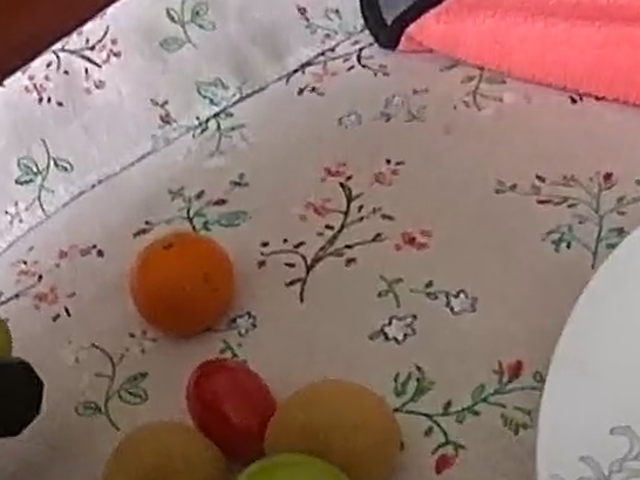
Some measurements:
In a NumPy image array indexed as img[row, col] with row 0 at the top, is the row index of the red tomato located at 232,408 smaller than that of the loose orange located at 182,281?
No.
If this picture were rotated 90 degrees counterclockwise, which of the red tomato located at 232,408 or the loose orange located at 182,281 would be further left?
The loose orange.
Where would you grab the loose orange located at 182,281, its left or right side, to pull it out toward the nearest side edge of the image?
Left.
